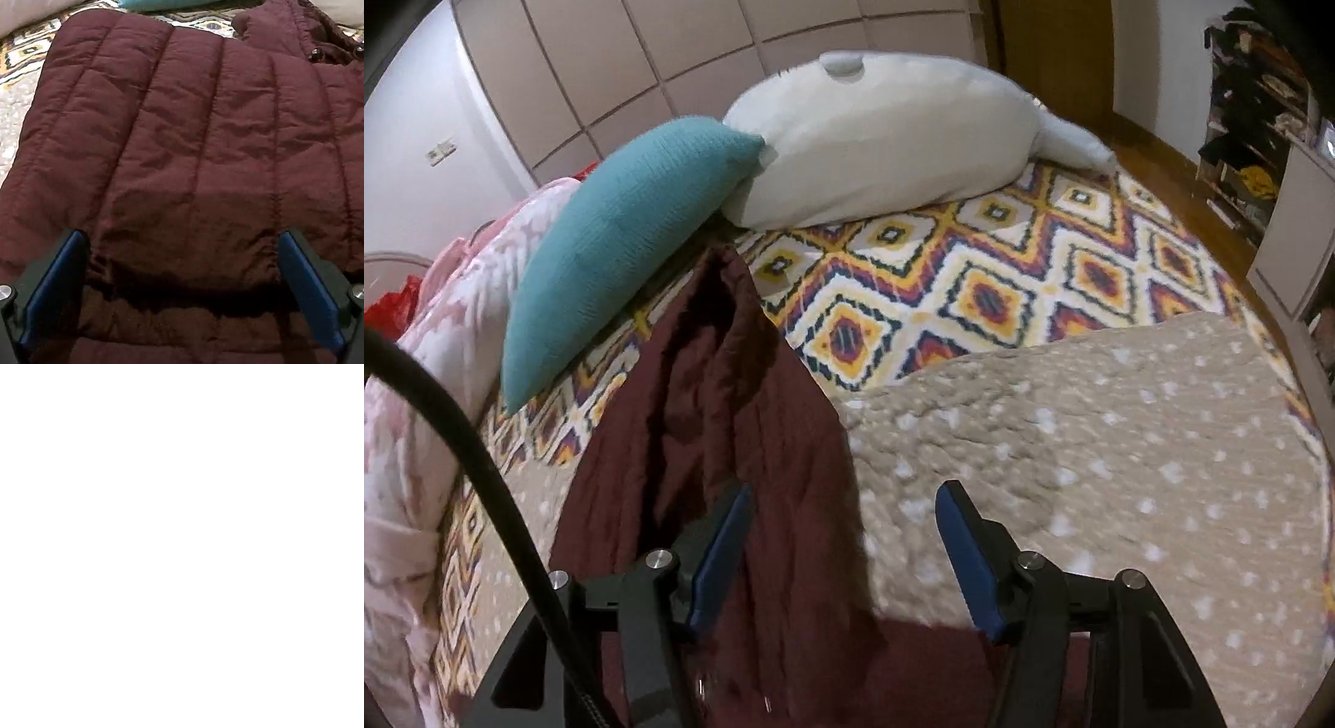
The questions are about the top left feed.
**Question:** How far from the camera would you say the maroon quilted jacket near x=232, y=141 is?
**Answer:** 136 mm

**Question:** Going by depth from the camera, is pixel x=2, y=306 the nearer one relative to pixel x=268, y=195?
**Answer:** yep

**Question:** delta depth pixel x=9, y=151 vs pixel x=228, y=318?
**Answer:** 95 mm

**Question:** Depth reading at pixel x=293, y=358?
**Answer:** 95 mm

**Question:** Estimate how far from the lens pixel x=232, y=346 is.
**Answer:** 101 mm

**Question:** What distance is pixel x=170, y=357 from the camera at?
**Answer:** 96 mm

**Question:** Pixel x=232, y=346 to the maroon quilted jacket near x=232, y=141, how far?
**Answer:** 92 mm

**Question:** For the log: distance between pixel x=2, y=306 and pixel x=170, y=357?
**Answer:** 64 mm

